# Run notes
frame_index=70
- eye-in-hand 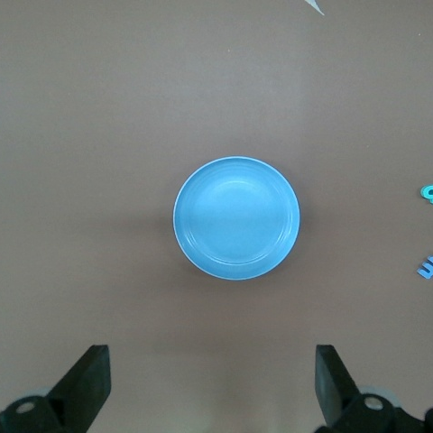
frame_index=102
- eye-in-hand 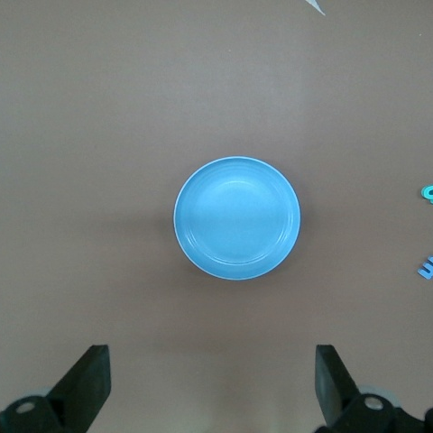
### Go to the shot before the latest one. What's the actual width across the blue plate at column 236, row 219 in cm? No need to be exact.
To fit around the blue plate at column 236, row 219, the fingers should spread 20 cm.

